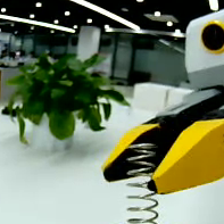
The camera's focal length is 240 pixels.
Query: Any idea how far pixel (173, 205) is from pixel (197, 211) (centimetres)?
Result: 5.5 cm
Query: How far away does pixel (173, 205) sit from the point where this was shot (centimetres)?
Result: 48.8 cm
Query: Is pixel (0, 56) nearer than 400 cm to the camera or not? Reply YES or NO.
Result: NO
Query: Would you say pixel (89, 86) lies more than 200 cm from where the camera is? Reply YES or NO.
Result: NO
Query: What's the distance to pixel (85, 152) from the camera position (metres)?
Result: 0.744 m
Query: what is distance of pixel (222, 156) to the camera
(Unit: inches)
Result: 4.2 in
